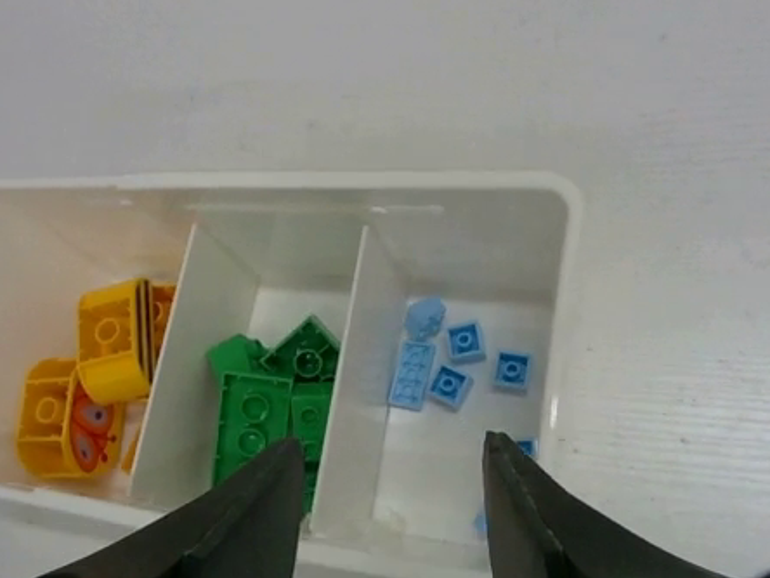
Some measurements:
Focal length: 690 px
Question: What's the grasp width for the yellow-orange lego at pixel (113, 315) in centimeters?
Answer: 3.7cm.

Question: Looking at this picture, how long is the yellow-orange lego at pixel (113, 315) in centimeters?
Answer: 5.8cm.

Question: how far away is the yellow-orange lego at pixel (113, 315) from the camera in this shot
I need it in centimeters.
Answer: 34.3cm.

